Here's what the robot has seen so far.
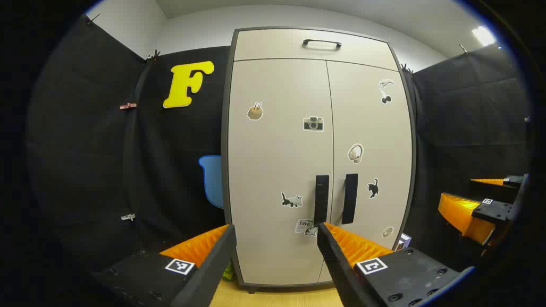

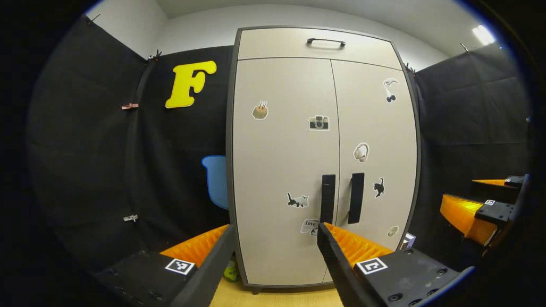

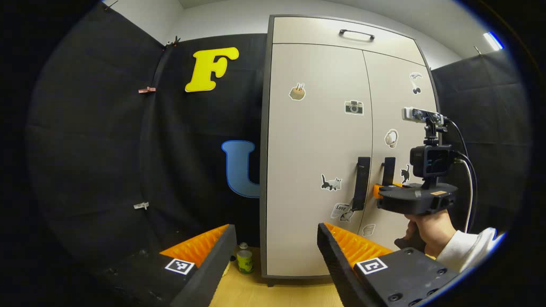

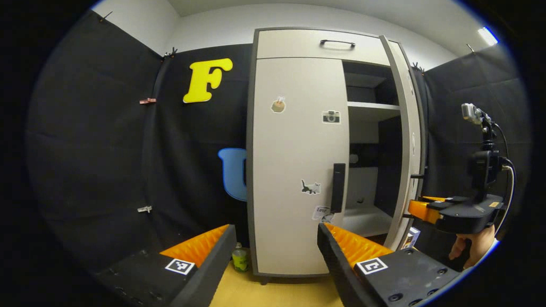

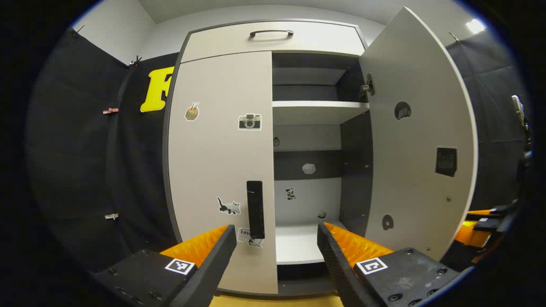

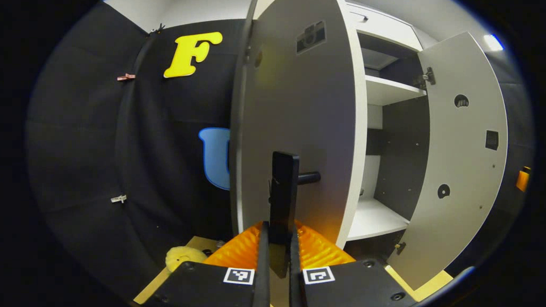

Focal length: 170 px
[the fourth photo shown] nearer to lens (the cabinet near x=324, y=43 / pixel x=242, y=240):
The cabinet near x=324, y=43
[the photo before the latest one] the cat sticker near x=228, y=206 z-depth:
14.0 inches
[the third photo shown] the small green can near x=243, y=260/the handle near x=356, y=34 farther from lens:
The small green can
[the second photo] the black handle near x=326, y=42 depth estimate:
15.1 inches
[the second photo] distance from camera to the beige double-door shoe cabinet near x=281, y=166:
15.6 inches
